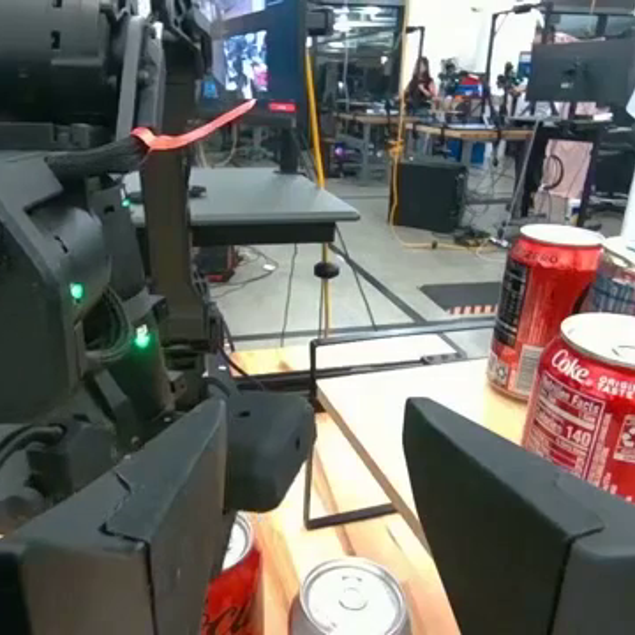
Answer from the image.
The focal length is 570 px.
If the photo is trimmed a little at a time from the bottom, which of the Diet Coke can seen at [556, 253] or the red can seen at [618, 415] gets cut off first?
the red can
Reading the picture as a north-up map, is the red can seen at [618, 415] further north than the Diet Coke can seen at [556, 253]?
no
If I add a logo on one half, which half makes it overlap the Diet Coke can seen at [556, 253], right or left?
right
